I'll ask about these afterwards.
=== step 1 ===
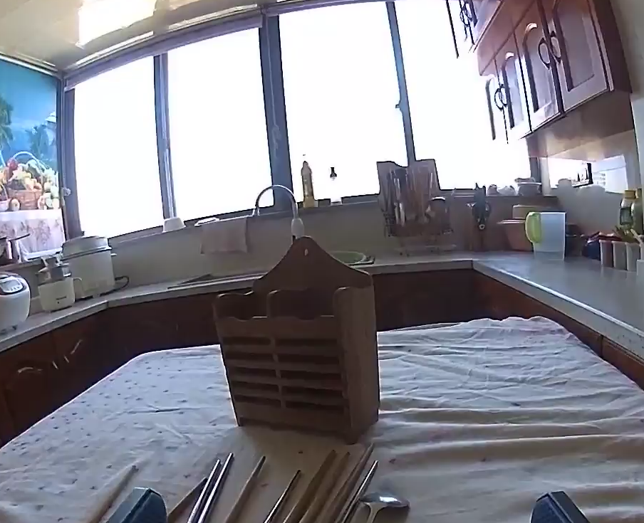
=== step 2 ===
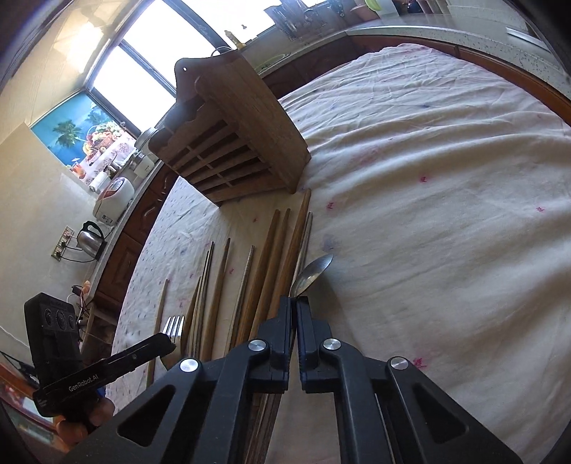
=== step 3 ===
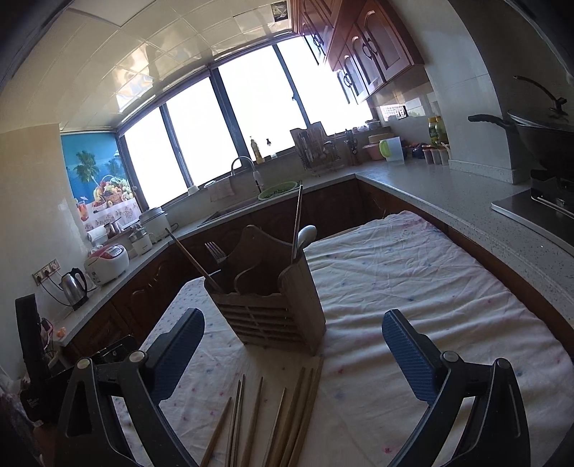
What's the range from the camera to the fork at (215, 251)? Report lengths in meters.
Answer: Approx. 0.34 m
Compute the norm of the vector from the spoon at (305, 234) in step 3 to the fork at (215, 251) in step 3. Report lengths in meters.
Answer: Approx. 0.16 m
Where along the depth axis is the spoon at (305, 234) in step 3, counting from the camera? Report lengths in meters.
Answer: Approx. 0.27 m
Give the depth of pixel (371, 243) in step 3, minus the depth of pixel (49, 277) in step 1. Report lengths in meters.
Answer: -1.06 m
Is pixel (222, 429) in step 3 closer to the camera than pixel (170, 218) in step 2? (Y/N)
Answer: Y
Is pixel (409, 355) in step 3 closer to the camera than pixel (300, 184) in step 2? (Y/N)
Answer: Y
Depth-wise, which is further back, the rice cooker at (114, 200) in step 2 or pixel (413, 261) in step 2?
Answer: The rice cooker at (114, 200) in step 2
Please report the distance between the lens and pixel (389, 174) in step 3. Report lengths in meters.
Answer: Approx. 0.91 m
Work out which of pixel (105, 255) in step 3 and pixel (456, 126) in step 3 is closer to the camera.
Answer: Pixel (456, 126) in step 3
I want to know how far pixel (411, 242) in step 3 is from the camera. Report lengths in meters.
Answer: Approx. 0.45 m
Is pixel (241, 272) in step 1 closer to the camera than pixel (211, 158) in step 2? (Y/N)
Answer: N
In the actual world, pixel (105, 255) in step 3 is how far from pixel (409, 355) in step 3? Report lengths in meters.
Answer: Approx. 1.45 m
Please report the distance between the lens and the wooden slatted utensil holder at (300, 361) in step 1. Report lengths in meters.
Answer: Approx. 0.38 m
